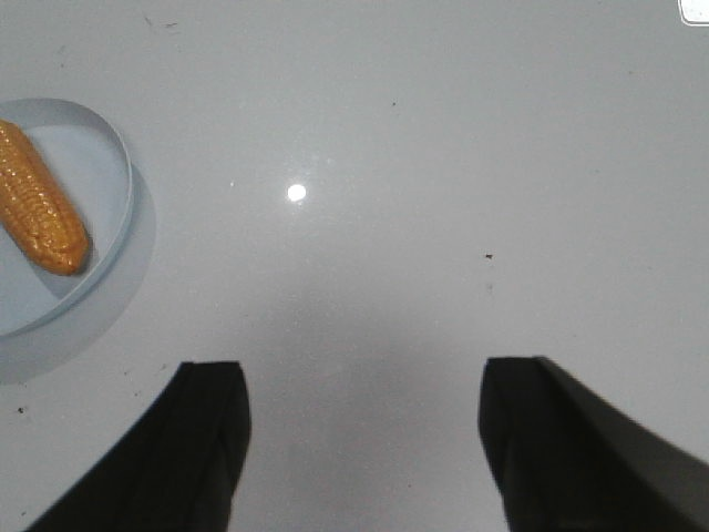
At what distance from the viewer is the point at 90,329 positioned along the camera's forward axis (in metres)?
0.34

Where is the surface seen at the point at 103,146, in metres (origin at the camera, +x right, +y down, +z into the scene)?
(-0.180, -0.078, 0.401)

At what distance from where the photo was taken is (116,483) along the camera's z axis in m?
0.08

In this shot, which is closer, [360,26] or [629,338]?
[629,338]

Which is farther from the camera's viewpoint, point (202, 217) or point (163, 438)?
point (202, 217)

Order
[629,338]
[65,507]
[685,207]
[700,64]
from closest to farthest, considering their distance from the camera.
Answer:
[65,507]
[629,338]
[685,207]
[700,64]

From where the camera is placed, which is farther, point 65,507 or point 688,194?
point 688,194

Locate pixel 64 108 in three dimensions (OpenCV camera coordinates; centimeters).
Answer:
(-21.2, -10.7, 40.8)

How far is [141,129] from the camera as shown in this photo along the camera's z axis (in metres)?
0.40

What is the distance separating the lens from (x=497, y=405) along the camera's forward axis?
0.10 meters

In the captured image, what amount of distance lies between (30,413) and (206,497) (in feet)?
0.99

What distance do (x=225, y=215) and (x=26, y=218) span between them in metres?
0.12

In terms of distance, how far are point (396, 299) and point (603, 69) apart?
22.2 centimetres

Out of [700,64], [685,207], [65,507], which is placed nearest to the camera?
[65,507]

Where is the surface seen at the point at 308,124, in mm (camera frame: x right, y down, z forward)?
(-30, -92, 390)

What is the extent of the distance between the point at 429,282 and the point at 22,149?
0.29m

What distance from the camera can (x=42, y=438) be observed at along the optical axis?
1.043ft

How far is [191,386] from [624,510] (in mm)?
72

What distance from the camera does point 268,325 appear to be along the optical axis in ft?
1.09

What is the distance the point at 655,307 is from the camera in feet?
1.03

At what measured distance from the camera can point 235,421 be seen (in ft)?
0.33

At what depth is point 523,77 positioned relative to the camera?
0.39m

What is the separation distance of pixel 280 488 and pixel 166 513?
9.45 inches
